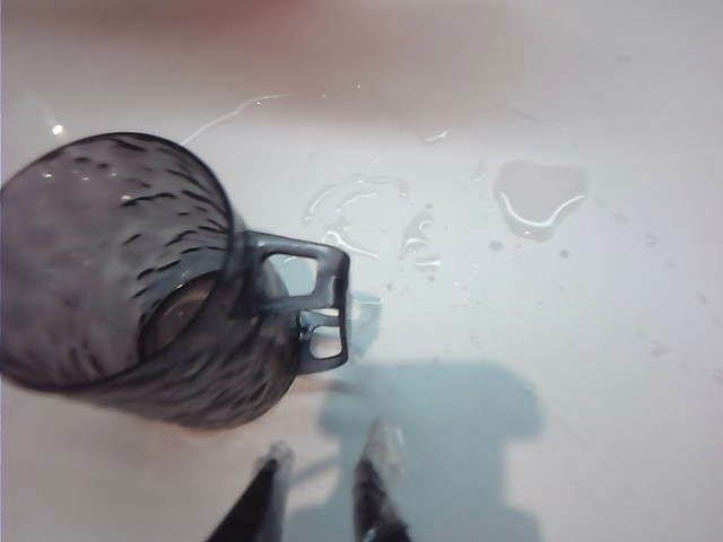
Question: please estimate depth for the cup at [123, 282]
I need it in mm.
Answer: ~192 mm

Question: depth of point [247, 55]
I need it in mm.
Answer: ~295 mm

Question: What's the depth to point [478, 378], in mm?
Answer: ~210 mm

